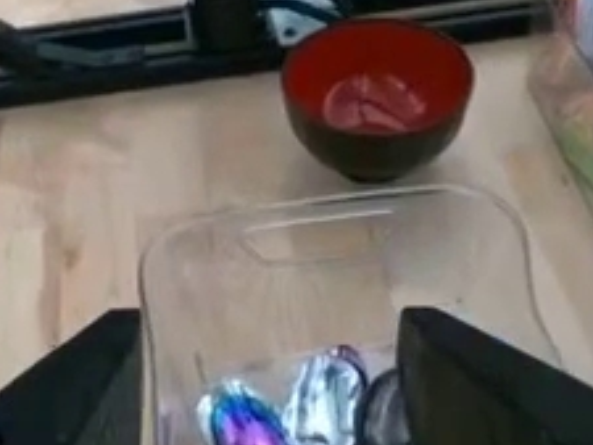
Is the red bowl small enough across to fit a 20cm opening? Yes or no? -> yes
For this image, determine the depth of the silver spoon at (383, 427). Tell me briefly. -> I'd say 40.1cm.
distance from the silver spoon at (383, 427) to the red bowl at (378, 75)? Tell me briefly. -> Roughly 23.9cm.
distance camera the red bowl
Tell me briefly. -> Close to 54.7cm.
